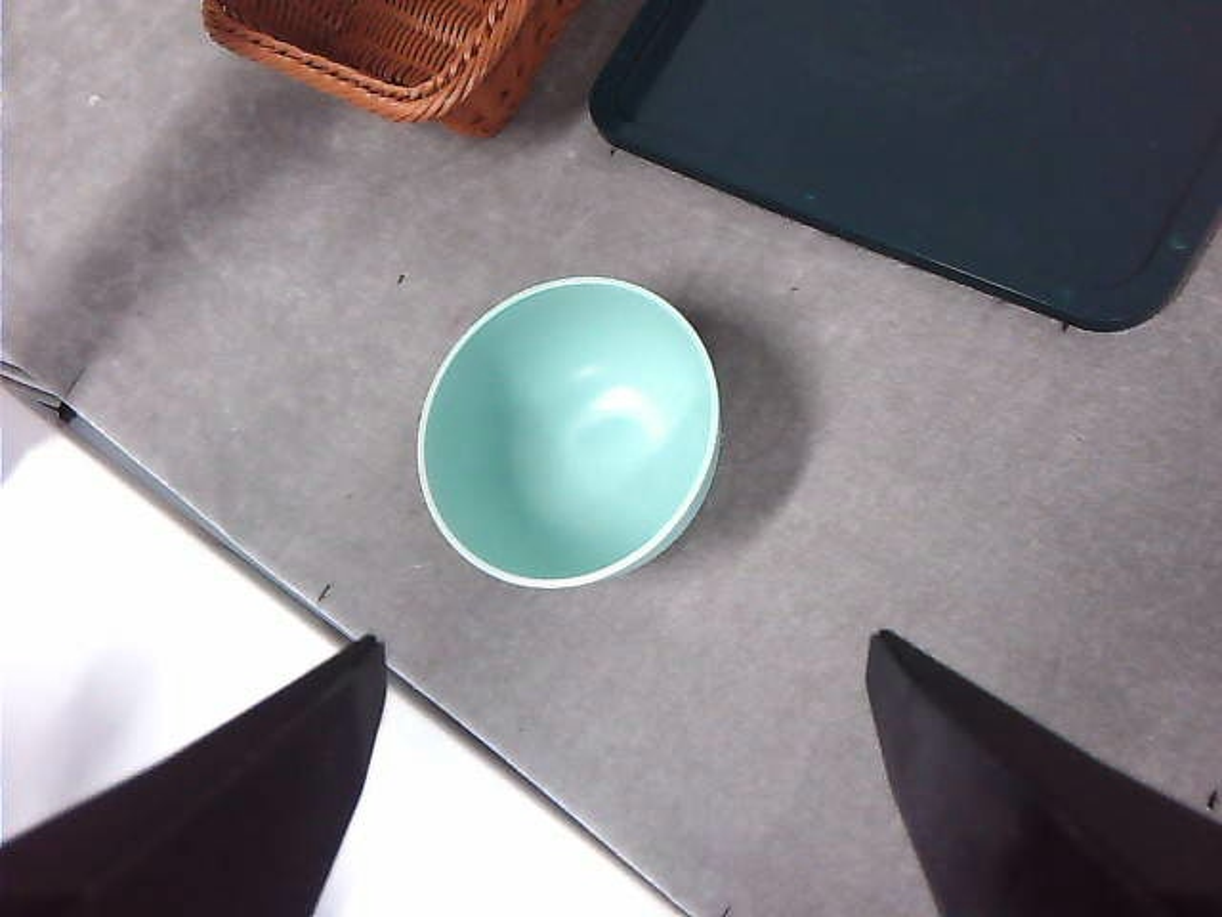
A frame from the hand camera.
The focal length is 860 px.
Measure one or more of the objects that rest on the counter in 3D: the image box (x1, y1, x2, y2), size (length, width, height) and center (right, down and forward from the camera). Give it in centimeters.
- mint green bowl: [418, 277, 720, 588], [11.8, 11.6, 5.0], [-1.2, -0.5, 34.5] cm

